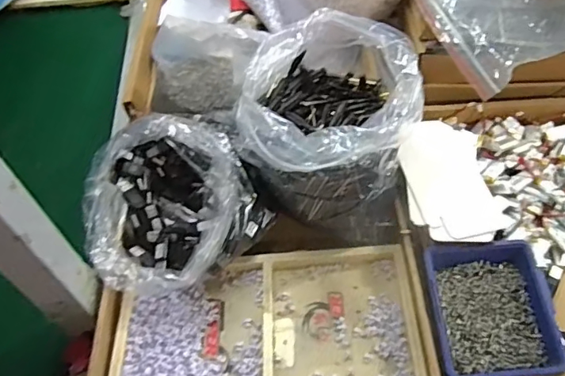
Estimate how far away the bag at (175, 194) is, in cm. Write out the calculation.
Opposite edges: (83, 219), (268, 219)
Actual span ≈ 21.8 cm
Apparent span = 268 − 83 = 185 px
Focal length ≈ 520 px
Depth = focal length × actual span / apparent span = 520 × 21.8 / 185 = 61.3 cm
